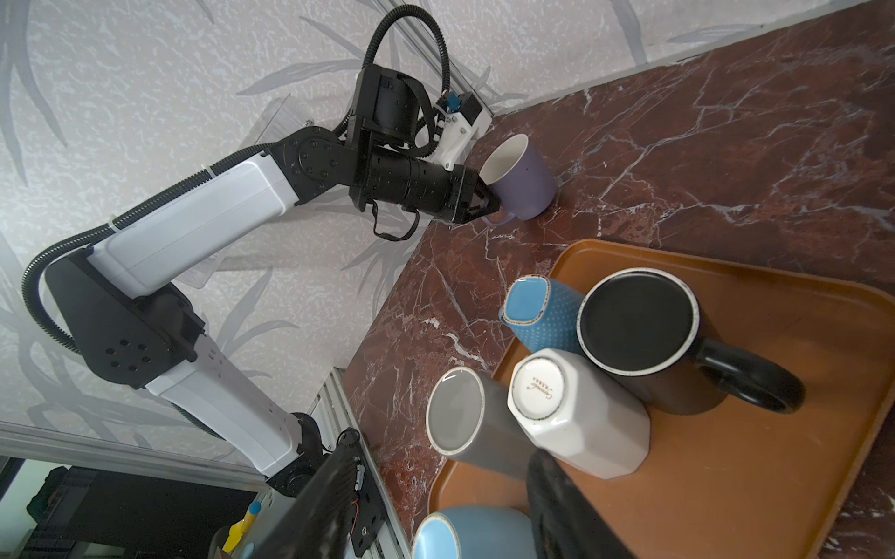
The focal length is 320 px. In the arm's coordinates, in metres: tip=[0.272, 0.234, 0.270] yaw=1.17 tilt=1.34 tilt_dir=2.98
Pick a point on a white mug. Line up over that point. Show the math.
White mug: pixel (582, 418)
Where the gripper would land: (688, 543)
Error right in the picture ≈ -0.008 m
Error up in the picture ≈ 0.058 m
Picture right, in the arm's axes = (cos(yaw), sin(yaw)) = (cos(1.17), sin(1.17)) = (0.390, 0.921)
Picture up, in the arm's axes = (-sin(yaw), cos(yaw)) = (-0.921, 0.390)
Move = error right × picture right + error up × picture up = -0.008 × (0.390, 0.921) + 0.058 × (-0.921, 0.390) = (-0.057, 0.015) m
New position = tip + move = (0.272, 0.234) + (-0.057, 0.015) = (0.215, 0.249) m
Length of the move = √((-0.057)² + 0.015²) = 0.059 m
Lined up before the move (within 0.02 m)? 0.059 ≥ 0.02, so no
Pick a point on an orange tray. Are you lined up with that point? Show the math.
Orange tray: pixel (741, 484)
Where the gripper would land: (688, 543)
Error right in the picture ≈ 0.048 m
Error up in the picture ≈ 0.026 m
Picture right, in the arm's axes = (cos(yaw), sin(yaw)) = (cos(1.17), sin(1.17)) = (0.390, 0.921)
Picture up, in the arm's axes = (-sin(yaw), cos(yaw)) = (-0.921, 0.390)
Move = error right × picture right + error up × picture up = 0.048 × (0.390, 0.921) + 0.026 × (-0.921, 0.390) = (-0.005, 0.054) m
New position = tip + move = (0.272, 0.234) + (-0.005, 0.054) = (0.267, 0.288) m
Length of the move = √((-0.005)² + 0.054²) = 0.054 m
Lined up (within 0.02 m)? 0.054 ≥ 0.02, so no
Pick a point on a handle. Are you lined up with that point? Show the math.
Handle: pixel (750, 377)
Where the gripper would land: (688, 543)
Error right in the picture ≈ 0.086 m
Error up in the picture ≈ 0.059 m
Picture right, in the arm's axes = (cos(yaw), sin(yaw)) = (cos(1.17), sin(1.17)) = (0.390, 0.921)
Picture up, in the arm's axes = (-sin(yaw), cos(yaw)) = (-0.921, 0.390)
Move = error right × picture right + error up × picture up = 0.086 × (0.390, 0.921) + 0.059 × (-0.921, 0.390) = (-0.021, 0.102) m
New position = tip + move = (0.272, 0.234) + (-0.021, 0.102) = (0.251, 0.336) m
Length of the move = √((-0.021)² + 0.102²) = 0.104 m
Lined up (within 0.02 m)? 0.104 ≥ 0.02, so no
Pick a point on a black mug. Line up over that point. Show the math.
Black mug: pixel (648, 336)
Where the gripper would land: (688, 543)
Error right in the picture ≈ 0.050 m (measured parallel to the ground, though from here the point appears left of the landing spot)
Error up in the picture ≈ 0.095 m
Picture right, in the arm's axes = (cos(yaw), sin(yaw)) = (cos(1.17), sin(1.17)) = (0.390, 0.921)
Picture up, in the arm's axes = (-sin(yaw), cos(yaw)) = (-0.921, 0.390)
Move = error right × picture right + error up × picture up = 0.050 × (0.390, 0.921) + 0.095 × (-0.921, 0.390) = (-0.068, 0.083) m
New position = tip + move = (0.272, 0.234) + (-0.068, 0.083) = (0.204, 0.317) m
Length of the move = √((-0.068)² + 0.083²) = 0.107 m
Lined up before the move (within 0.02 m)? 0.107 ≥ 0.02, so no
